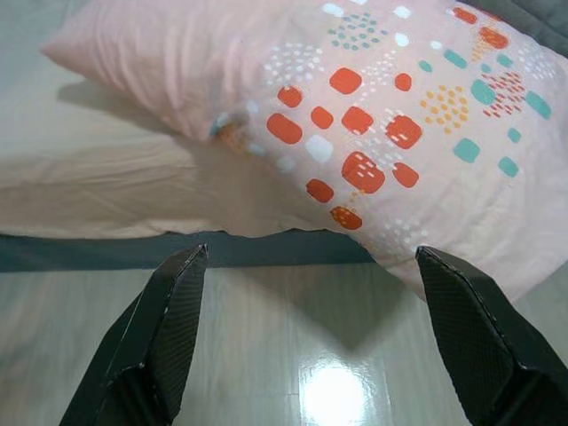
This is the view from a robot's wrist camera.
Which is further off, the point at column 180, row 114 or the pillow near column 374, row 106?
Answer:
Of the point at column 180, row 114 and the pillow near column 374, row 106, the more remote from the camera is the point at column 180, row 114.
